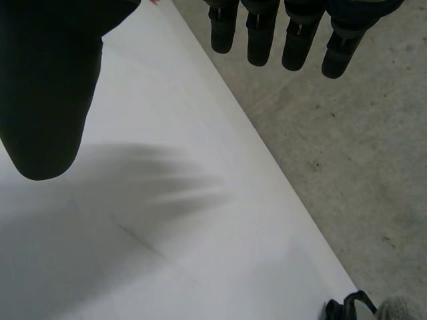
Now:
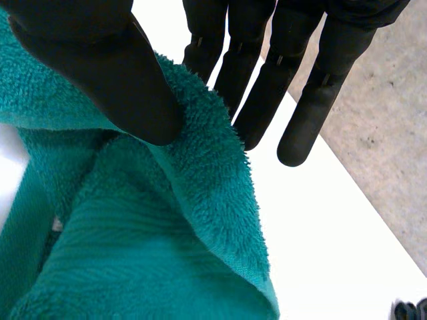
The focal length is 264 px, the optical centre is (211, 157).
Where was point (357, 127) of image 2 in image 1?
[305, 151]
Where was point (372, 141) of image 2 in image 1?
[317, 165]
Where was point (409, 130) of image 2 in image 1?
[347, 156]
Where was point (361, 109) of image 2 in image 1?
[309, 136]
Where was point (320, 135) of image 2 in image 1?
[272, 155]
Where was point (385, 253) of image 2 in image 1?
[324, 264]
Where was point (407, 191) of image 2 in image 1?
[345, 211]
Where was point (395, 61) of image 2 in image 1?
[335, 97]
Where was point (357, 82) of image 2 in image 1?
[305, 111]
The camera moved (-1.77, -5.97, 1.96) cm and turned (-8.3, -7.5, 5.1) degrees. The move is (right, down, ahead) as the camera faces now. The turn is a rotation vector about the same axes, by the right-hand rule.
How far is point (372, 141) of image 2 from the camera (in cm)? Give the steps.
Match in image 1: (317, 165)
Lens distortion: small
With the camera's turn undone = (317, 165) rotated by (8.3, 7.5, -5.1) degrees = (359, 114)
Disparity in y = 114 - 141 = -27 px
Pixels from centre = 114 - 157 = -43 px
Depth = (focal length * move down - pixels from centre * move ahead) / disparity = (264 * (-5.97) - (-43) * 1.96) / (-27) = (-1576.08 - (-84.28)) / (-27) = -1491.8 / (-27) = 55.3 cm
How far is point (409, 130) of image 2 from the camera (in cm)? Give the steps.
Match in image 1: (347, 156)
Lens distortion: small
With the camera's turn undone = (347, 156) rotated by (8.3, 7.5, -5.1) degrees = (394, 101)
Disparity in y = 101 - 130 = -29 px
Pixels from centre = 101 - 157 = -56 px
Depth = (focal length * move down - pixels from centre * move ahead) / disparity = (264 * (-5.97) - (-56) * 1.96) / (-29) = (-1576.08 - (-109.76)) / (-29) = -1466.32 / (-29) = 50.6 cm
